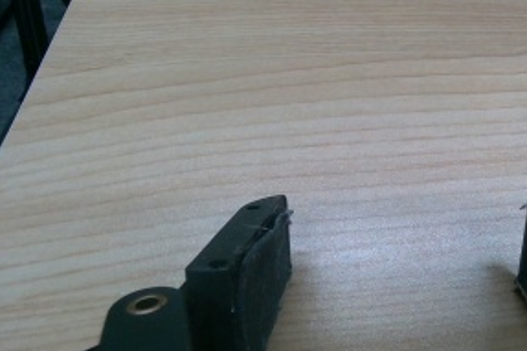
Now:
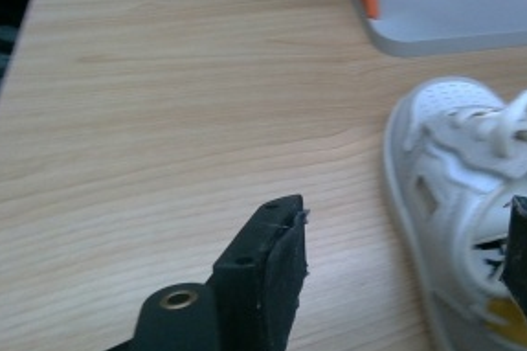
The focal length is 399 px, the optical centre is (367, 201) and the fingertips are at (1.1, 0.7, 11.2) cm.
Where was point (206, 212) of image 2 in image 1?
[336, 142]
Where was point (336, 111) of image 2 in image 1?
[523, 22]
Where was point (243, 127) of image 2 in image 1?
[387, 32]
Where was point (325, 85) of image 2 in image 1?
out of view
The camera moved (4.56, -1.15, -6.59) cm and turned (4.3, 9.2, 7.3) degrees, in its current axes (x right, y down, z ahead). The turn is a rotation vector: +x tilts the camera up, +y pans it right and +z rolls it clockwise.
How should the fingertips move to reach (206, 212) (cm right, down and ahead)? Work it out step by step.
Match in image 1: (336, 142)
Lens distortion: small
Without the rotation = (336, 142) rotated by (-4.3, -9.2, -7.3) degrees = (265, 180)
Shift in x = 265 - 206 = 59 px
Pixels from centre = 265 - 367 = -102 px
Depth = (focal length * move right - pixels from centre * move ahead) / shift = (399 * 4.56 - (-102) * (-6.59)) / 59 = (1819.44 - 672.18) / 59 = 1147.26 / 59 = 19.4 cm
Right of the camera = (x - centre x) * depth / focal length = (206 - 367) * 19.4 / 399 = -7.8 cm
Down from the camera = (y - centre y) * depth / focal length = (212 - 201) * 19.4 / 399 = 0.5 cm
Offset = (right, down, depth) - fingertips = (-7.8, 0.5, 19.4) - (1.1, 0.7, 11.2) = (-8.9, -0.2, 8.2) cm
Between the fingers? no
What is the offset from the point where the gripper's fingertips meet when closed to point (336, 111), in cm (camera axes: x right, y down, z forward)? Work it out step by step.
Match in image 1: (523, 22)
Lens distortion: small
Without the rotation = (523, 22) rotated by (-4.3, -9.2, -7.3) degrees = (430, 51)
Shift in x = 430 - 336 = 94 px
Pixels from centre = 430 - 367 = 63 px
Depth = (focal length * move right - pixels from centre * move ahead) / shift = (399 * 4.56 - 63 * (-6.59)) / 94 = (1819.44 - (-415.17)) / 94 = 2234.61 / 94 = 23.8 cm
Right of the camera = (x - centre x) * depth / focal length = (336 - 367) * 23.8 / 399 = -1.8 cm
Down from the camera = (y - centre y) * depth / focal length = (111 - 201) * 23.8 / 399 = -5.4 cm
Offset = (right, down, depth) - fingertips = (-1.8, -5.4, 23.8) - (1.1, 0.7, 11.2) = (-2.9, -6.1, 12.6) cm
Between the fingers? no
